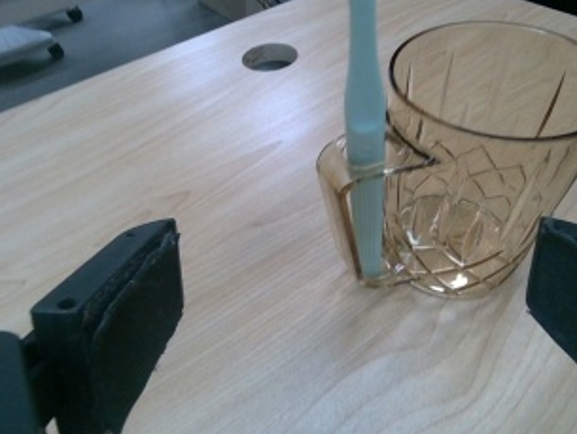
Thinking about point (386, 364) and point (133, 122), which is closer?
point (386, 364)

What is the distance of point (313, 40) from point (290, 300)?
26.8cm

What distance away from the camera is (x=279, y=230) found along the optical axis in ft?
0.769

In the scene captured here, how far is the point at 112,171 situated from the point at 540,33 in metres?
0.254

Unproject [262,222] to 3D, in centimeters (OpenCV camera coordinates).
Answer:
(-1.5, 0.3, 23.9)

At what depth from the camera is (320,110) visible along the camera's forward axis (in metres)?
0.304

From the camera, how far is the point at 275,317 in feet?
0.653

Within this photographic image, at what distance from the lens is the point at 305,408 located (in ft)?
0.559

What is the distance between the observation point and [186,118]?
1.029 feet

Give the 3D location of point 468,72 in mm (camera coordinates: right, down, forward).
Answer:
(80, -64, 178)

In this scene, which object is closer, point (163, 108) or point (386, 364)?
point (386, 364)

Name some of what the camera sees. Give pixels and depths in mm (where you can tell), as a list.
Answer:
- pale toothbrush (364,129): 124 mm
- amber glass cup (485,167)

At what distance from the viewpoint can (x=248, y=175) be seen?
0.266 metres

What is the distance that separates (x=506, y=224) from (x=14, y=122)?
0.357m

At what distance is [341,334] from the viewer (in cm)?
18.9

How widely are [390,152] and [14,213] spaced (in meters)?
0.243

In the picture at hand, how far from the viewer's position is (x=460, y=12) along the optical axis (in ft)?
1.276
